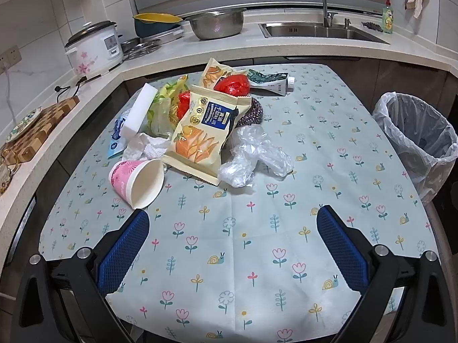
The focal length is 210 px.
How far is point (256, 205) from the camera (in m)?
0.265
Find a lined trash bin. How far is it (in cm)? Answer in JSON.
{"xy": [396, 112], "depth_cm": 43.5}
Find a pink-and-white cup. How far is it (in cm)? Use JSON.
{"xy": [138, 180], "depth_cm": 29.3}
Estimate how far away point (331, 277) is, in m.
0.174
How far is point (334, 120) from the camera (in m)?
0.374
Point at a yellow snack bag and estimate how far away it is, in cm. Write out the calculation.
Location: (199, 137)
Edge pixels: (189, 173), (222, 93)
Size in the image = sqrt((222 - 189)**2 + (173 - 93)**2) = 87 px
Real size ~ 14.2 cm
Depth = focal length * real size / size in the image = 210 * 14.2 / 87 = 34.3 cm
